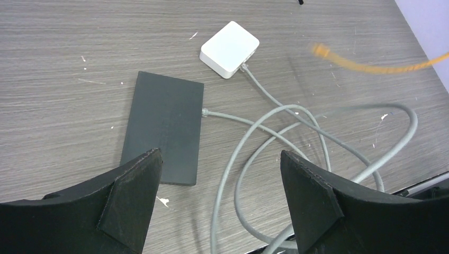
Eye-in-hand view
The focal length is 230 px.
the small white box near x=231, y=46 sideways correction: Right 0.6 inches
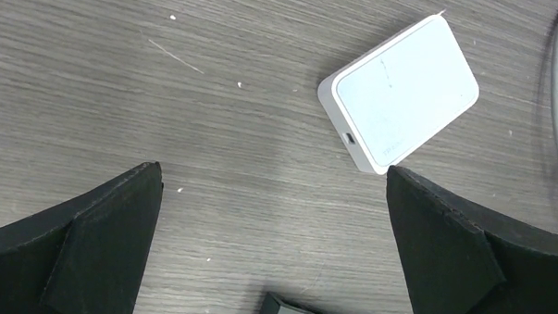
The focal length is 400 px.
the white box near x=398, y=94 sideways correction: Right 3.1 inches
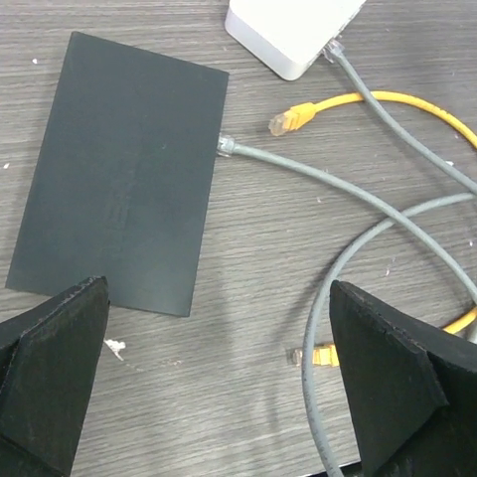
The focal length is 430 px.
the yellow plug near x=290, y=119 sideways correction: Right 1.8 inches
